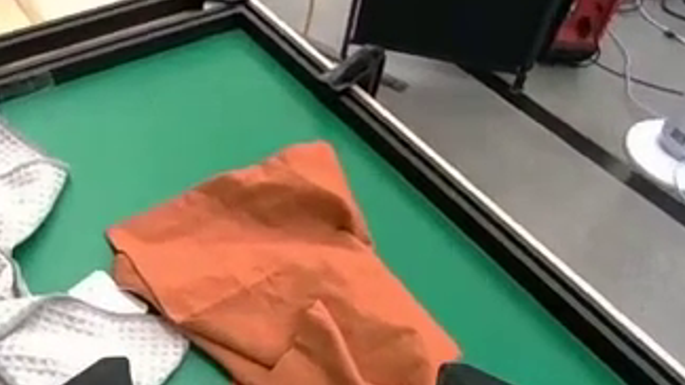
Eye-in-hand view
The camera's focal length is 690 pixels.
Checking the point at (631,123) against the point at (11,34), the farther from the camera turns out to be the point at (631,123).
From the lens, the point at (493,49) is about 2121 mm away.
Between the point at (574,339) and the point at (261,15), the one that lies farther from the camera is the point at (261,15).
Going straight from the point at (261,15) to the point at (631,123) covers 1714 mm.
Measured point to point, the point at (493,49) and the point at (11,34) are 1689 mm apart.
The depth at the point at (161,100) is 607 mm.
